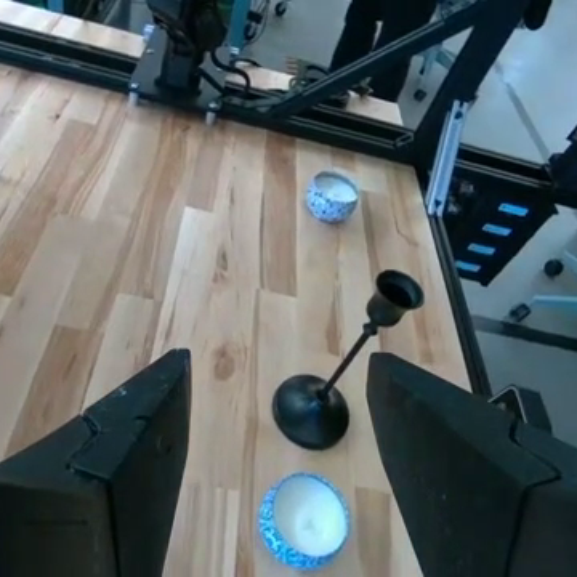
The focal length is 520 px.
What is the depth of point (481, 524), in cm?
6.7
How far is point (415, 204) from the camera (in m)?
0.720
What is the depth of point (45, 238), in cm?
52.0
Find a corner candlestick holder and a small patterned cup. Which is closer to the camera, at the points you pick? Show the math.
Corner candlestick holder: pixel (311, 407), depth ≈ 43.7 cm
Small patterned cup: pixel (303, 510), depth ≈ 37.5 cm
Depths: 37.5 < 43.7
Closer to the camera: small patterned cup
